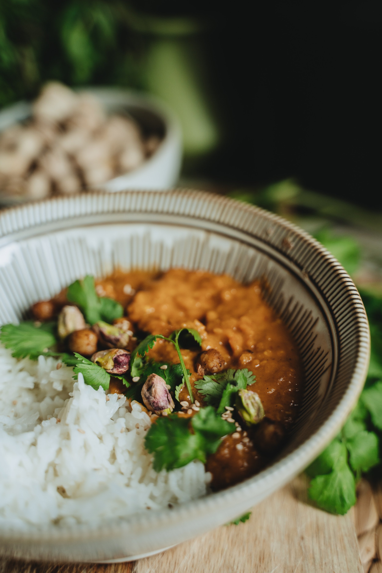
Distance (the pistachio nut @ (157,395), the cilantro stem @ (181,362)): 2 cm
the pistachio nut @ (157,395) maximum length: 2 cm
